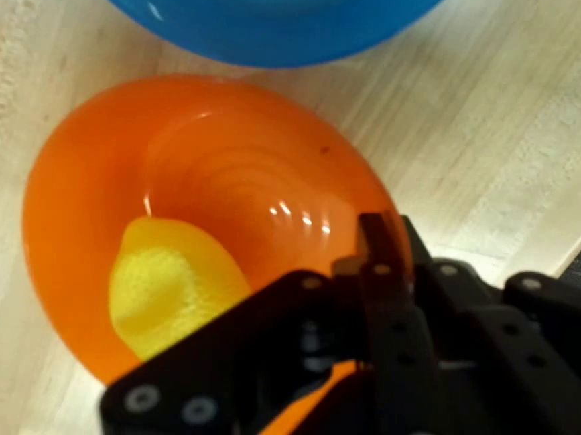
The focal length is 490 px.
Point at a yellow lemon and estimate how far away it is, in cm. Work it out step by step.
Location: (171, 284)
Edge pixels: (109, 311), (217, 241)
Span in the image = √((217 − 109)² + (311 − 241)²) = 129 px
True span ≈ 4.4 cm
Depth = focal length × true span ÷ span in the image = 490 × 4.4 ÷ 129 = 16.7 cm
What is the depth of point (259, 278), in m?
0.192
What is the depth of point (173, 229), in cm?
18.0
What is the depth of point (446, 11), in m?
0.169
